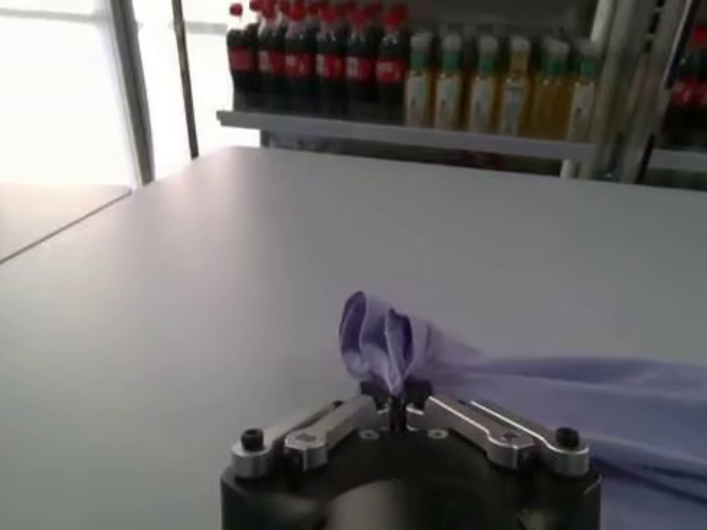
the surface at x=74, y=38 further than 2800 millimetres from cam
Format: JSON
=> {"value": false}
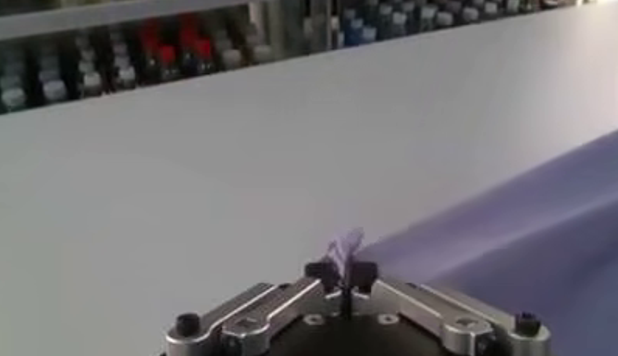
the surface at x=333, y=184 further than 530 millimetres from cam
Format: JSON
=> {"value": false}
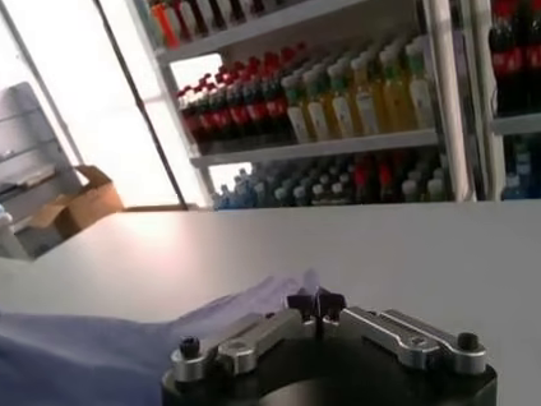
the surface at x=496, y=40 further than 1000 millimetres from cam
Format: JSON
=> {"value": false}
